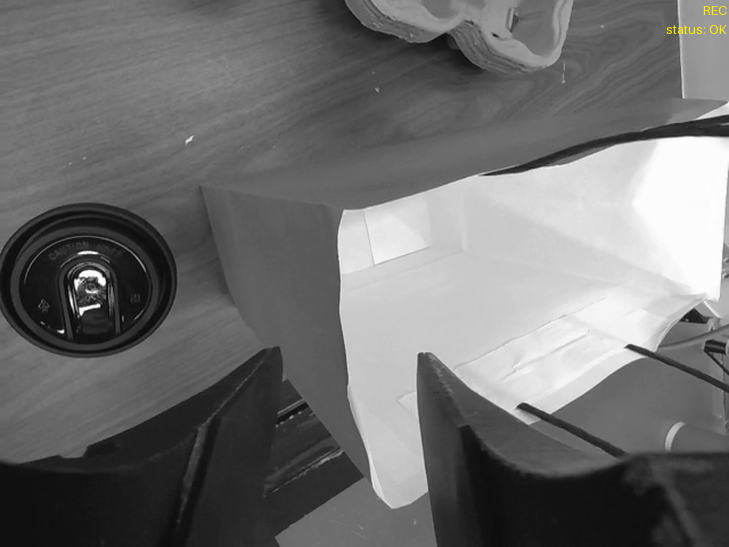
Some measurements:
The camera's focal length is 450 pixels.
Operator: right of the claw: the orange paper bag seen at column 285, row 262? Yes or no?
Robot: No
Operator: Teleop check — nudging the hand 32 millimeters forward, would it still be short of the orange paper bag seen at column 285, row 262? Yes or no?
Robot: Yes
